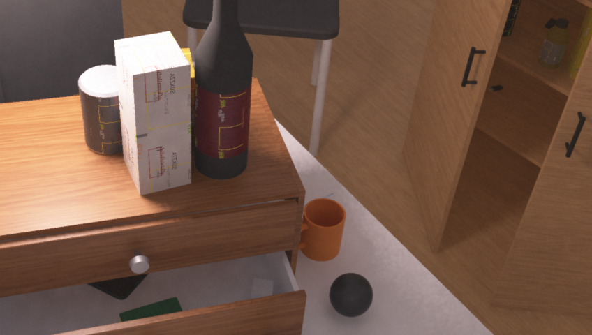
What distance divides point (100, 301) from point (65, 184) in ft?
0.714

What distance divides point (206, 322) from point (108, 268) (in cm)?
15.4

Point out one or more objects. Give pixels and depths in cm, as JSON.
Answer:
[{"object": "box", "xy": [155, 111], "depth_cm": 101.7}, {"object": "mug", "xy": [321, 237], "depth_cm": 130.2}, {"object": "can", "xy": [101, 109], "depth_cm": 109.9}, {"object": "ball", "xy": [351, 294], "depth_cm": 121.5}]

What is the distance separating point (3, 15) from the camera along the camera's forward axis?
1255 mm

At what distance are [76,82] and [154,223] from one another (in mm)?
446

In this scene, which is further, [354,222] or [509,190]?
[509,190]

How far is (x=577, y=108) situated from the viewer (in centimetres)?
168.9

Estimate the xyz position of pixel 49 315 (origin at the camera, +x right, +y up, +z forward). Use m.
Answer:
(-0.367, -0.221, 1.198)

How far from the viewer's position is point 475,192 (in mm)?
2446

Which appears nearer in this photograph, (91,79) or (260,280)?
(91,79)

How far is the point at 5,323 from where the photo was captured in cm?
118.2

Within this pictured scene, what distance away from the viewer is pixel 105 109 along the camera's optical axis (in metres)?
1.099

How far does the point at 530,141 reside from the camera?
226.3 cm

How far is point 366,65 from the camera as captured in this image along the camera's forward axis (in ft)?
9.606

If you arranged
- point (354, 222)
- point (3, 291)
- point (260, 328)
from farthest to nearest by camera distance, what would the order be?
point (354, 222)
point (260, 328)
point (3, 291)

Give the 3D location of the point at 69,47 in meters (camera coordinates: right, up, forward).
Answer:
(-0.383, 0.202, 1.361)

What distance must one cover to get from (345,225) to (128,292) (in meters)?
0.396

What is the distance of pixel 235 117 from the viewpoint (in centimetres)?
107.1
